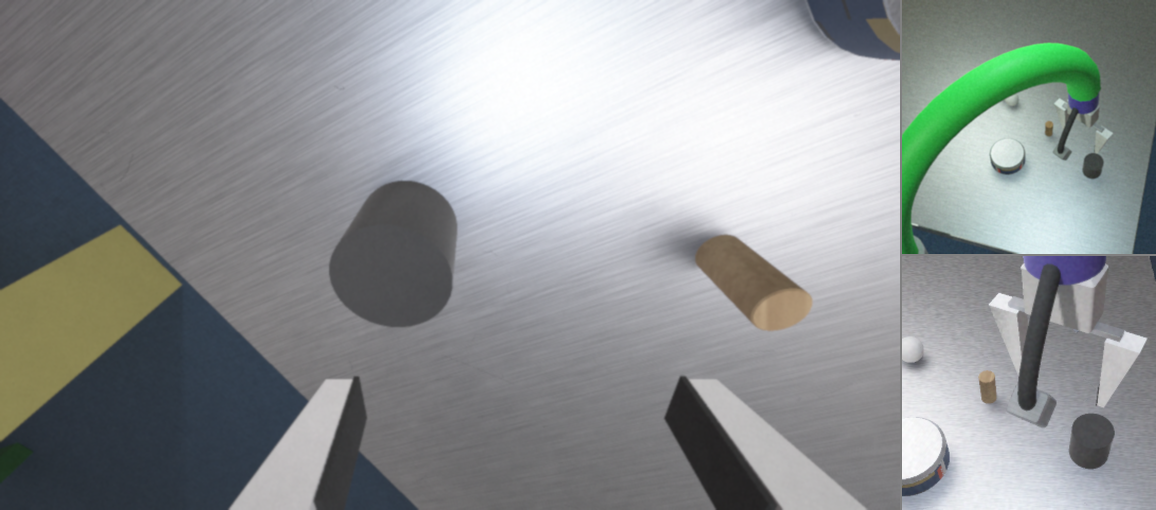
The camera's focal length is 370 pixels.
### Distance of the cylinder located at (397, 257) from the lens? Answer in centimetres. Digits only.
13.1

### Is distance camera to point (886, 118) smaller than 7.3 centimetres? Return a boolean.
false

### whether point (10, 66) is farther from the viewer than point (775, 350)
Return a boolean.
false

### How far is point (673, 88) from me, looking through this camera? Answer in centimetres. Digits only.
13.7

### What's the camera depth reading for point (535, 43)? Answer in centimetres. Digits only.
13.2

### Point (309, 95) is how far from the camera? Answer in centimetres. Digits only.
14.6

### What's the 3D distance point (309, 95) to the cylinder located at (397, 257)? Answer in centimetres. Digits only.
7.5

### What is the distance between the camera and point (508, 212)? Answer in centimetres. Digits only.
16.7

